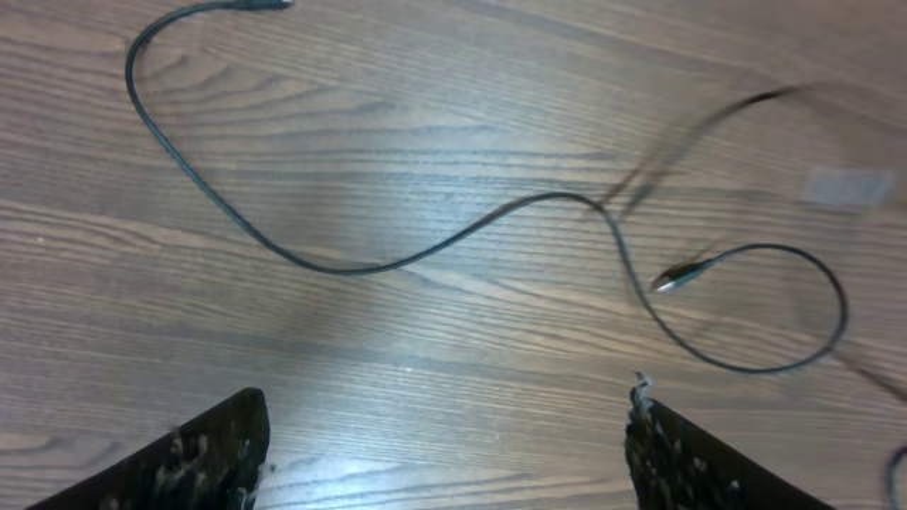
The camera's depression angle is 78°.
